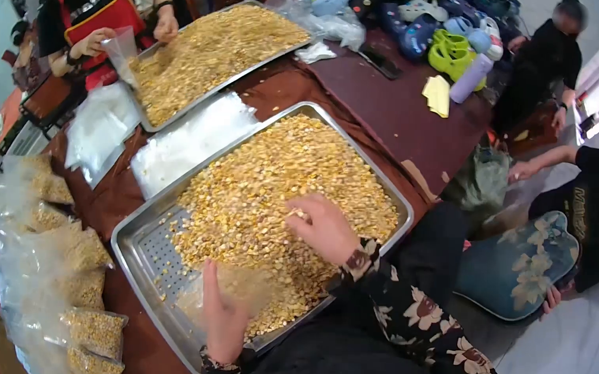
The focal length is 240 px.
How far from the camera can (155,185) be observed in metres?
0.490

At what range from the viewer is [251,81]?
63.8cm

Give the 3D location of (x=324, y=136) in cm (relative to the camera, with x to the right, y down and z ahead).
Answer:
(5.7, -11.3, 53.8)

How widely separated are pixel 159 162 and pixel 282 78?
42.3 centimetres

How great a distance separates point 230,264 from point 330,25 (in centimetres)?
80.9

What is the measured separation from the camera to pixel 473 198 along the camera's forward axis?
0.943 m

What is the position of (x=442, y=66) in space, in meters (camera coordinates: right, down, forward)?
(0.529, -0.445, 0.703)

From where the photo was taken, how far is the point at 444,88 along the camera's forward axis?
0.722 m

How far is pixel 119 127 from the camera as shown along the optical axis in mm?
534

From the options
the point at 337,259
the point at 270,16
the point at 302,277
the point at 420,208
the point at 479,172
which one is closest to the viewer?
the point at 337,259

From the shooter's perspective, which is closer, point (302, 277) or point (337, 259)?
point (337, 259)

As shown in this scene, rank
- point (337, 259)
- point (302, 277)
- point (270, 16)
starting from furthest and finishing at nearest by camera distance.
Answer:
point (270, 16) > point (302, 277) > point (337, 259)

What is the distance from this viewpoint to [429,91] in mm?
703

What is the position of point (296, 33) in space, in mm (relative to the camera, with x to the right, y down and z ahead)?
(-9, -509, 690)

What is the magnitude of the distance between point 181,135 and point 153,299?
1.277 feet

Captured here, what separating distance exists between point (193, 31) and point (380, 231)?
0.741 m

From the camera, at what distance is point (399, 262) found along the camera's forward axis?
0.480 meters

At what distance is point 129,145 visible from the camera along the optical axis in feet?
1.742

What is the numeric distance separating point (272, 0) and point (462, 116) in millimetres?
851

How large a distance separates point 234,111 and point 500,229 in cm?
125.2

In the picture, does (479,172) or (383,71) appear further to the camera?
(479,172)

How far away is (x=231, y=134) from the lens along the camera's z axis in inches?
22.20

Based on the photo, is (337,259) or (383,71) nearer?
(337,259)
